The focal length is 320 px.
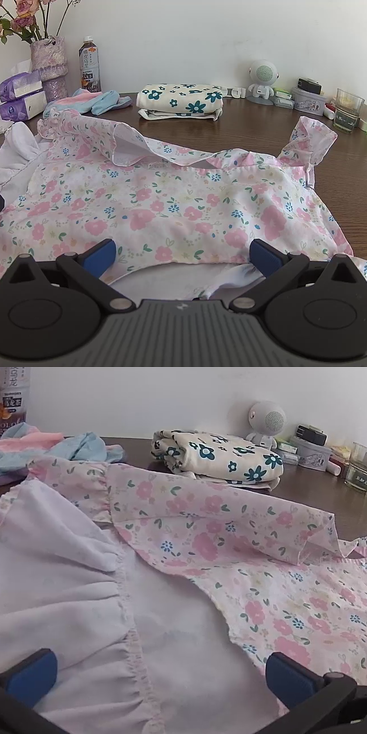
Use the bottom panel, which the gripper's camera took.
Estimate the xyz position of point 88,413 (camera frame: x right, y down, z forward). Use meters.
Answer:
(-0.180, -0.271, 0.563)

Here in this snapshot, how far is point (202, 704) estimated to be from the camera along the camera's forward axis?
0.143 meters

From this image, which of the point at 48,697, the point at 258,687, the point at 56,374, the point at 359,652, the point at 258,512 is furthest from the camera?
the point at 56,374

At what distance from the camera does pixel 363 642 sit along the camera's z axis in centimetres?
19.6

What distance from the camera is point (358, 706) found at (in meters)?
0.078

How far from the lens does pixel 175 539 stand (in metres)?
0.256

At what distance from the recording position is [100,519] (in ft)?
0.843

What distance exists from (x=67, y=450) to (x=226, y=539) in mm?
260

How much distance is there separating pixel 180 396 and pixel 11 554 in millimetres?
551

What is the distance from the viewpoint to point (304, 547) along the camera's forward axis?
26.7cm

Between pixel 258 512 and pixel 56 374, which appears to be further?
pixel 56 374

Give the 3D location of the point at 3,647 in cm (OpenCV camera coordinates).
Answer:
(-7.8, 4.1, 11.9)

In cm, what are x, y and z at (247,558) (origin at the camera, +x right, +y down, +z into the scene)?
(5.3, 0.6, 26.3)

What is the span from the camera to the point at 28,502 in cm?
18.5

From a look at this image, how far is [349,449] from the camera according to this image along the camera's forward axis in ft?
2.761

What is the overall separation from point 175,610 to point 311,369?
0.768 metres

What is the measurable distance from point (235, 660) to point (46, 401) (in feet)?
1.856

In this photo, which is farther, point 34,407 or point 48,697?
point 34,407

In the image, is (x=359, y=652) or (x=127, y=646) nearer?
(x=127, y=646)

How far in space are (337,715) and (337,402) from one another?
0.910m

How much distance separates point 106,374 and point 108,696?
0.582 meters

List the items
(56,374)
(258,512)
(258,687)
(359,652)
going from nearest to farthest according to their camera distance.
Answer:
(258,687) < (359,652) < (258,512) < (56,374)

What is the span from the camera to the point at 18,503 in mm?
183
